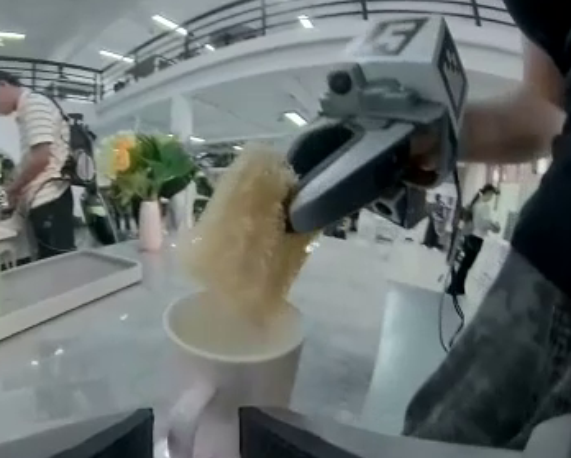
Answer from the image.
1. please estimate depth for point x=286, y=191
It's 143 mm away.
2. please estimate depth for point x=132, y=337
It's 211 mm away.
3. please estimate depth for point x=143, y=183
It's 504 mm away.
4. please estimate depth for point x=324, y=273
It's 525 mm away.
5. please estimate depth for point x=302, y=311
It's 343 mm away.
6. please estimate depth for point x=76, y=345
It's 173 mm away.
